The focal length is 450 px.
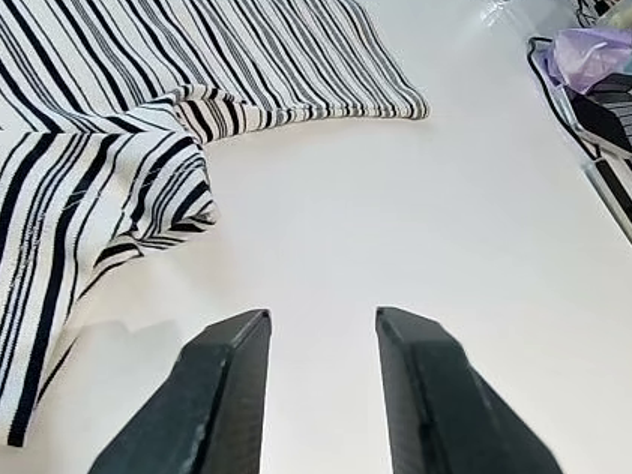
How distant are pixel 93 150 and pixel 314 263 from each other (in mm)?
98

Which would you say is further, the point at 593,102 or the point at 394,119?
the point at 593,102

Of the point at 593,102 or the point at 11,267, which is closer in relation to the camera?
the point at 11,267

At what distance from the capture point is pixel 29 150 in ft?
0.515

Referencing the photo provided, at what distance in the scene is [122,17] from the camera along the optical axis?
8.84 inches

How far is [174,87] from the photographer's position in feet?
0.707

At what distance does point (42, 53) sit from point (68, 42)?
14mm

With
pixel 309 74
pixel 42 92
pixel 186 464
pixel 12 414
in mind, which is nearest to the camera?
pixel 186 464

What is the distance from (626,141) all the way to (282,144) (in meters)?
0.643

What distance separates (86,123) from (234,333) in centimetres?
12.9

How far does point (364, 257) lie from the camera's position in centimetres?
23.5

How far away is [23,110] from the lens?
0.166 metres

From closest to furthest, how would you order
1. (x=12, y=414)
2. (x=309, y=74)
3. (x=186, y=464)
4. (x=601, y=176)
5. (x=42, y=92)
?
1. (x=186, y=464)
2. (x=12, y=414)
3. (x=42, y=92)
4. (x=309, y=74)
5. (x=601, y=176)

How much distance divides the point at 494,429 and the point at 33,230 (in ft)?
0.465

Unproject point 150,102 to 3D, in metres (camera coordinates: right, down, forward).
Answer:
(-0.068, -0.054, 0.198)

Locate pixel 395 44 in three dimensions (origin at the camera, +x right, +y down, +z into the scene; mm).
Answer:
(65, -154, 389)

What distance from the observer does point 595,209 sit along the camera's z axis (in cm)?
48.2

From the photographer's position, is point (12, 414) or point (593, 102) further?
point (593, 102)

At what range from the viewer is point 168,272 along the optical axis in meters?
0.164

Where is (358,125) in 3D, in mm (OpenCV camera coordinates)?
(27, -69, 296)

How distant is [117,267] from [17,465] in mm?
64

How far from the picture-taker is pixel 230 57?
0.839 ft

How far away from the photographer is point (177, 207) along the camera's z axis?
6.75 inches
